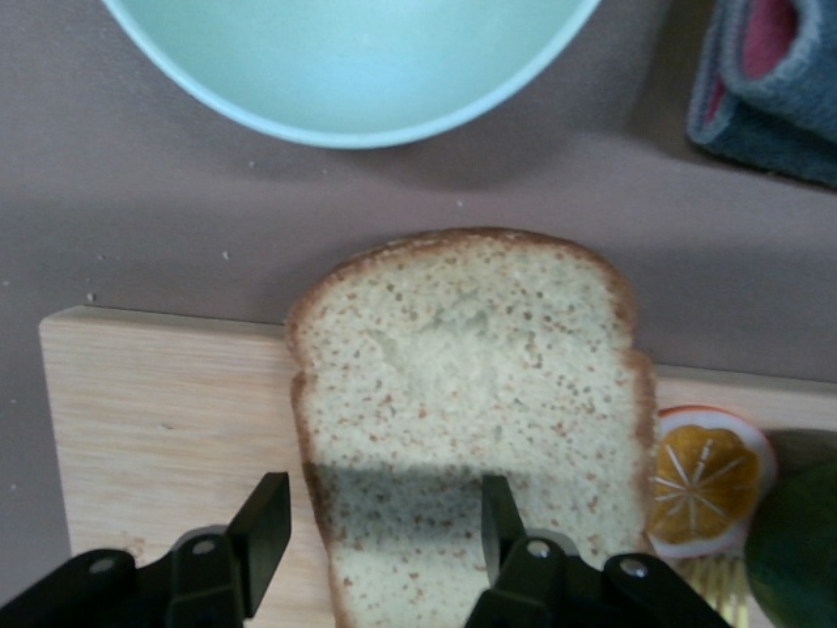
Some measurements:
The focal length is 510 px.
Q: Does the avocado have to be shifted right or left in the frame to come in line with the gripper?
A: left
Q: Determine whether the gripper, moving straight ahead, would come within 2 in of the orange slice. Is it so? (Y/N)
A: N
